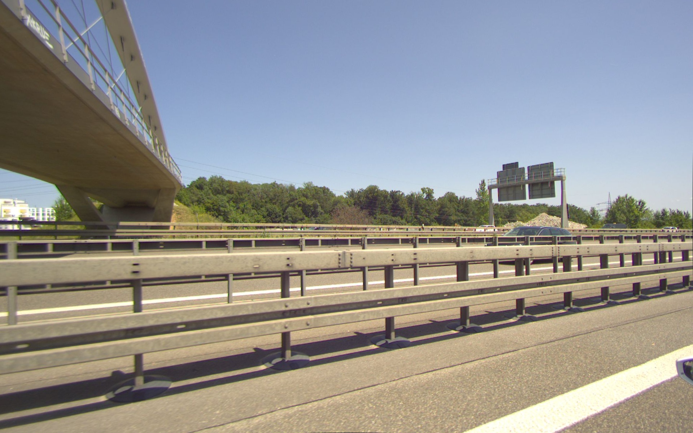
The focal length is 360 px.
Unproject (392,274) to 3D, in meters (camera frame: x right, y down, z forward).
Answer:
(1.22, 1.50, 9.97)

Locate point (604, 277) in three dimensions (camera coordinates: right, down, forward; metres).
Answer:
(4.54, 0.99, 6.32)

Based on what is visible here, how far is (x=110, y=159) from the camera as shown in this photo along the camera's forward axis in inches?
969

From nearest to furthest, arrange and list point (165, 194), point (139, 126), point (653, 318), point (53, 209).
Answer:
point (653, 318), point (139, 126), point (165, 194), point (53, 209)

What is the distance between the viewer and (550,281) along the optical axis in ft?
18.3

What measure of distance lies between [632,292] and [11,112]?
21.4 meters

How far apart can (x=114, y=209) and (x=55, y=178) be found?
73.3 feet

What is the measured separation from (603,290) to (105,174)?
36.6 meters

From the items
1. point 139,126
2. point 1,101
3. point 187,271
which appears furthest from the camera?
point 139,126

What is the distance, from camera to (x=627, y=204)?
76.2m

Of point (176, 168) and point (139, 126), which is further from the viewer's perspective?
point (176, 168)

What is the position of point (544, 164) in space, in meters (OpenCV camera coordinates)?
(27.79, -7.44, 50.65)

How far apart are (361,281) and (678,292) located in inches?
277

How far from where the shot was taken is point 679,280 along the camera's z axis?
29.8ft

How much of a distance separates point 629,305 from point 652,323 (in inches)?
56.3

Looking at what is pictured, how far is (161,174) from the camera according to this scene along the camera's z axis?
31.7m

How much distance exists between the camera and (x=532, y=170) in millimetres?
52479

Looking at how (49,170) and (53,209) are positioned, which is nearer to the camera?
(49,170)

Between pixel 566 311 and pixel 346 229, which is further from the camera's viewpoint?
pixel 346 229

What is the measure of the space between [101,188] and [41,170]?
42.2 ft

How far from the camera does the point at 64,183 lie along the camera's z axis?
1387 inches

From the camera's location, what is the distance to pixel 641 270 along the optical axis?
720 centimetres

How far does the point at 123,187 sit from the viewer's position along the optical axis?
41.2 m
